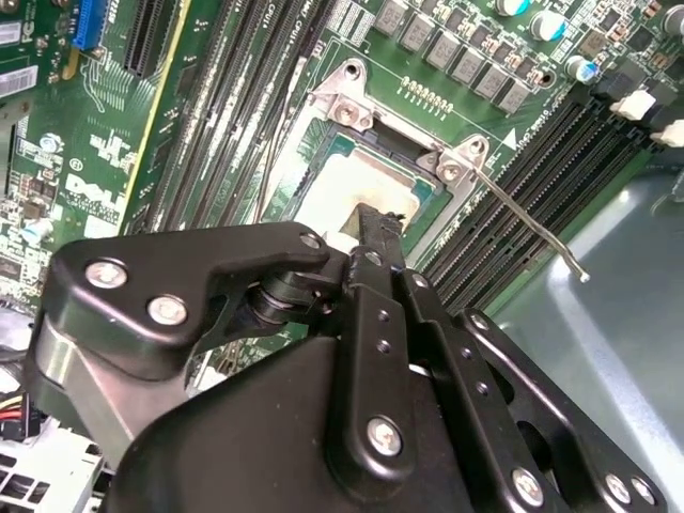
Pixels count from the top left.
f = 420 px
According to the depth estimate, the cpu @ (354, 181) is seventeen centimetres from the camera.
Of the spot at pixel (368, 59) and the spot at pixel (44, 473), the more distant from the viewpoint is the spot at pixel (44, 473).
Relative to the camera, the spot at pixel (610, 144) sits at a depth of sixteen centimetres.
